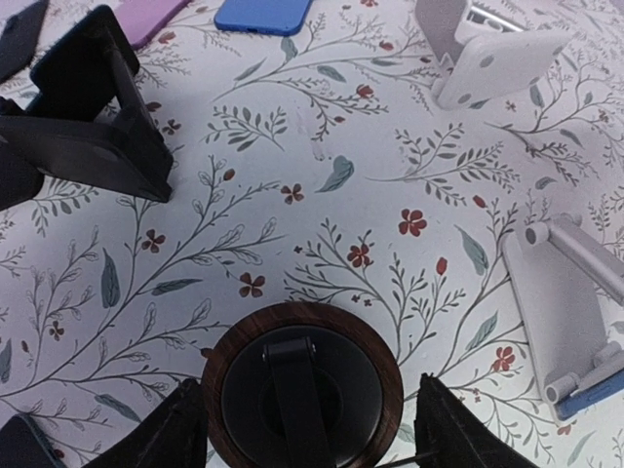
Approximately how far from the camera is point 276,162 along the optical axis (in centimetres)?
18.8

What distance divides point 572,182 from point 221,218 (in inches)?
9.60

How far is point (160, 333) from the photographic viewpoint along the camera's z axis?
159 millimetres

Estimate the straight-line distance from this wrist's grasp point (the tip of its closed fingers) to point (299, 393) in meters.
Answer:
0.025

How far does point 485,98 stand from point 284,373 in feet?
0.710

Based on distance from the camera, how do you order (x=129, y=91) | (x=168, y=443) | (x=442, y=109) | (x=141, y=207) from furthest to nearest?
(x=442, y=109) > (x=141, y=207) > (x=129, y=91) > (x=168, y=443)

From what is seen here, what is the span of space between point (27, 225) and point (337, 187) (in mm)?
213

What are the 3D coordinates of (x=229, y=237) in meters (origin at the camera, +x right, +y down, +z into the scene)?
(-0.042, 0.004, 0.175)

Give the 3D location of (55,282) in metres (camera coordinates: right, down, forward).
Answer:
(-0.158, 0.033, 0.164)

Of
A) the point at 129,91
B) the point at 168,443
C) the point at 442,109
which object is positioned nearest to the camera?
the point at 168,443

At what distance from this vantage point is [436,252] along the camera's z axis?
6.86 inches

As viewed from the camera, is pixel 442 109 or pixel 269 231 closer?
pixel 269 231

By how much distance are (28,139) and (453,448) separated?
0.711 ft

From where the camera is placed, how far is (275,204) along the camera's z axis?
0.181m

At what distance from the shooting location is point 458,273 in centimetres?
17.1

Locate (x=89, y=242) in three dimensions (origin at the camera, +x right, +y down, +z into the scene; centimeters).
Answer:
(-13.4, 0.8, 17.2)

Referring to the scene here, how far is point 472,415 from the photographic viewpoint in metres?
0.066

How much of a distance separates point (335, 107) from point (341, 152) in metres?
0.033

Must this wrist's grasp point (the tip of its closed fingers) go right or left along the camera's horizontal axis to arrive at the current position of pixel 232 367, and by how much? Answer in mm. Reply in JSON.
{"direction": "left", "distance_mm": 34}

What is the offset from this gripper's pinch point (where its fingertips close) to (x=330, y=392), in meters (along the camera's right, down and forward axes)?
(0.009, 0.017, 0.035)

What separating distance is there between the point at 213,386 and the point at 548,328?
0.189 meters

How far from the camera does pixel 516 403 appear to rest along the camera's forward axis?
0.148 metres

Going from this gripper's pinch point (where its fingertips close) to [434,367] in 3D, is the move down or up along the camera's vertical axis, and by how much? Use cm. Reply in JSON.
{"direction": "down", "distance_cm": 2.0}

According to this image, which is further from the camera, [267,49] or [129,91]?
[267,49]

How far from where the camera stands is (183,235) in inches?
6.88

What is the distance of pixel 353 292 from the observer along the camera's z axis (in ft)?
0.549

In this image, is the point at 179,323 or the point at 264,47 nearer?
the point at 179,323
